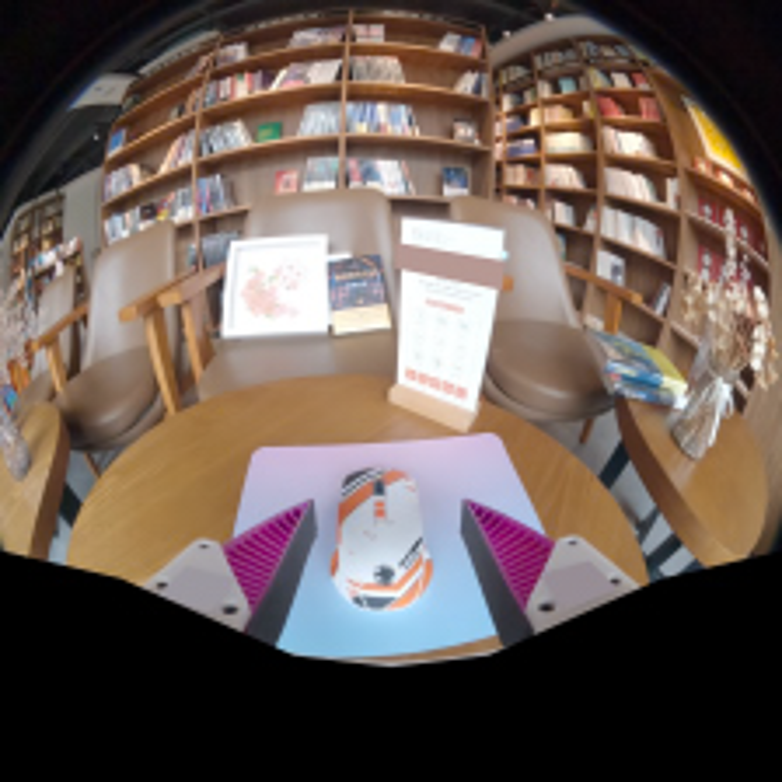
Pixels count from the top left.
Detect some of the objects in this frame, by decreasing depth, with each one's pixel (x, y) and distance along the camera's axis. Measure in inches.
1. dark blue book: [455, 179], 60.2 in
2. brown leather chair: [350, 218], 31.3 in
3. colorful magazine: [357, 301], 30.4 in
4. white framed picture: [274, 284], 29.3 in
5. brown leather chair: [542, 364], 26.5 in
6. gradient mouse pad: [452, 469], 11.1 in
7. menu sign with wooden base: [452, 274], 10.7 in
8. white orange computer mouse: [382, 560], 6.7 in

